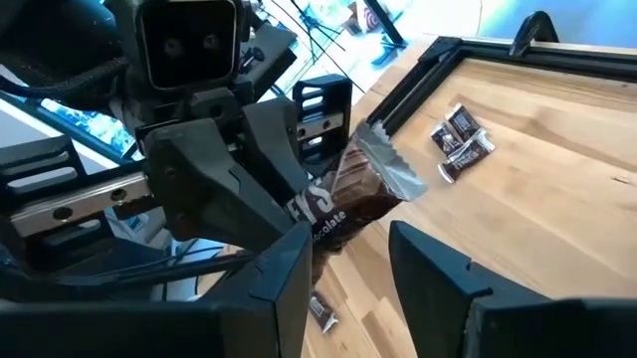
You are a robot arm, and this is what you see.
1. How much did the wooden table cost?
Can't tell from the photo.
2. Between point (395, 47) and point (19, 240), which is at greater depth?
Point (395, 47) is farther.
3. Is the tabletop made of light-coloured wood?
Yes, the tabletop is light-coloured wood.
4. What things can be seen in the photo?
Wrapped chocolates, black robot grippers, a wooden table, black frame bars, cables.
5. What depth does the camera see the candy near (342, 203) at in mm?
The camera is 106 millimeters from the candy near (342, 203).
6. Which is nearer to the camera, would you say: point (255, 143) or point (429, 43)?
Point (255, 143), I think.
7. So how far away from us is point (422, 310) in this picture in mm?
Around 79 millimeters.
